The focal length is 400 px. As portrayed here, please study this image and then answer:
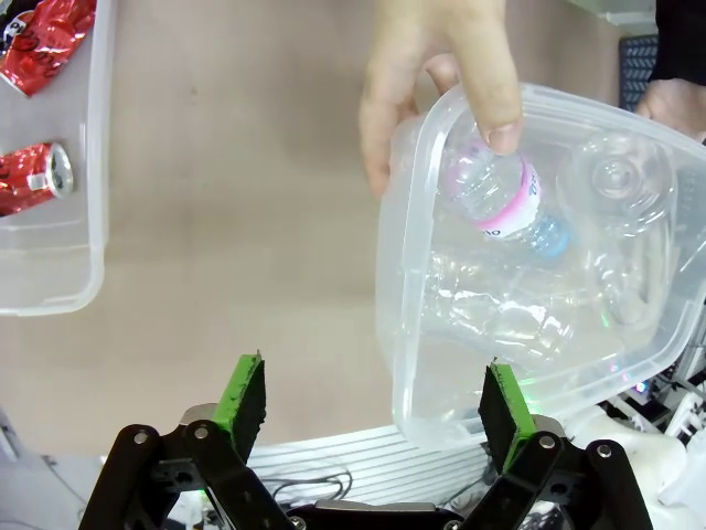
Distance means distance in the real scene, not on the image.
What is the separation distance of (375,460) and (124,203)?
68.2 centimetres

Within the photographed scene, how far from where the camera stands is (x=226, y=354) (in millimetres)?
425

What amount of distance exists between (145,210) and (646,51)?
0.642m

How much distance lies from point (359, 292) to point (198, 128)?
0.792ft

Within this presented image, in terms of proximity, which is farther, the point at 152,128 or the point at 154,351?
the point at 154,351

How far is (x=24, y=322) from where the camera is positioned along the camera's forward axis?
0.339 m

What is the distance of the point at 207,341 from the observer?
0.413 metres

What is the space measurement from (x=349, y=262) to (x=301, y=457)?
466 millimetres

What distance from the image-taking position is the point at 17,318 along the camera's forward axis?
33.4 cm

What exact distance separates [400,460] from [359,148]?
67.5cm

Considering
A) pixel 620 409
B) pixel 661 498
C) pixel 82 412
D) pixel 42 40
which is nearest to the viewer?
pixel 42 40

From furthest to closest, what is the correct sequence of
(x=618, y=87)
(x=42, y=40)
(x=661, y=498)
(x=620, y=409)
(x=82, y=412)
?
(x=620, y=409) > (x=661, y=498) > (x=618, y=87) > (x=82, y=412) > (x=42, y=40)

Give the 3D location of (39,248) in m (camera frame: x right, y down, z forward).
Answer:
(-0.323, -0.022, 0.322)

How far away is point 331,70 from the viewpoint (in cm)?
35.1

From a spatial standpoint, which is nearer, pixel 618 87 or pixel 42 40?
pixel 42 40

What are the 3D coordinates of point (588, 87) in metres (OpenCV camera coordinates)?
(0.318, -0.247, 0.436)

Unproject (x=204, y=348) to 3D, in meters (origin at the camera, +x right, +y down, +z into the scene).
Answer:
(-0.163, 0.085, 0.415)

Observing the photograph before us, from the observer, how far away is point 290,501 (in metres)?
0.740

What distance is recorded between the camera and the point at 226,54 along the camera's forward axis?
318mm

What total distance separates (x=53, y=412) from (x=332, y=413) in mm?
372

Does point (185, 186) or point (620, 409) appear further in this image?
point (620, 409)

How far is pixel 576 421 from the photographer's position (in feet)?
2.209

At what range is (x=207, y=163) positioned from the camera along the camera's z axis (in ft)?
1.149
